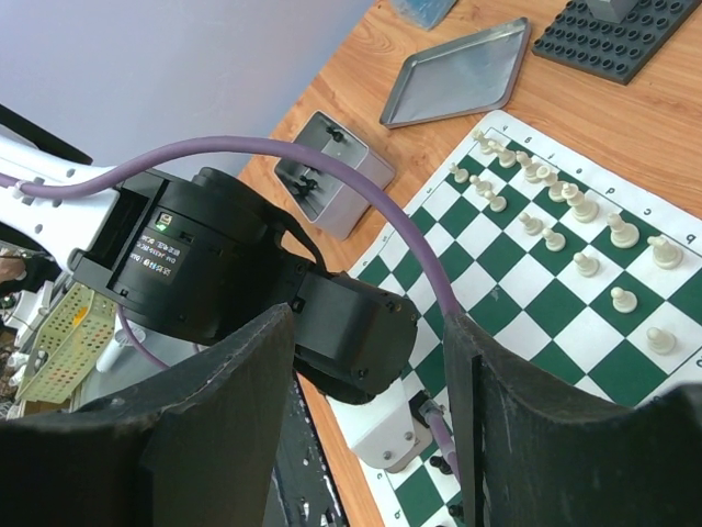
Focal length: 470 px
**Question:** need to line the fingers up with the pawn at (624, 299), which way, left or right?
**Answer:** That's right.

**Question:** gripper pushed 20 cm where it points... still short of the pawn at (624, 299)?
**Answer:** No.

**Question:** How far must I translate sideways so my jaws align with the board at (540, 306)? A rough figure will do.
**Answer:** Around 13 cm to the right.

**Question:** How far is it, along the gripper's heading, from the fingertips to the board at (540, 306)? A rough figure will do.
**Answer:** 13 cm from the fingertips.

